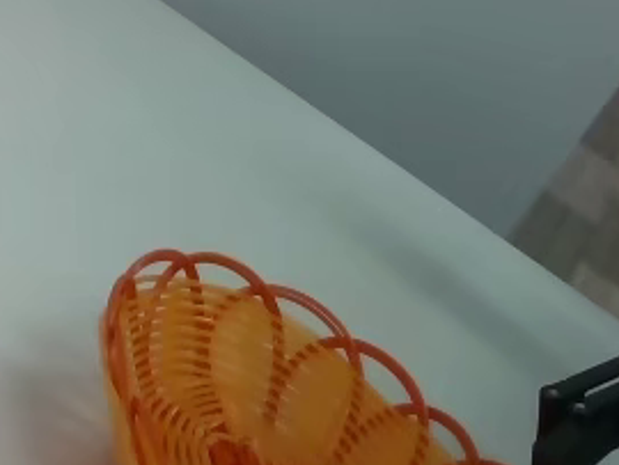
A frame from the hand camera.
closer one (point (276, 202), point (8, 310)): Point (8, 310)
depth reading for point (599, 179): 149.9 inches
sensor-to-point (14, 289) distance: 17.8 inches
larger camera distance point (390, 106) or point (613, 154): Point (613, 154)
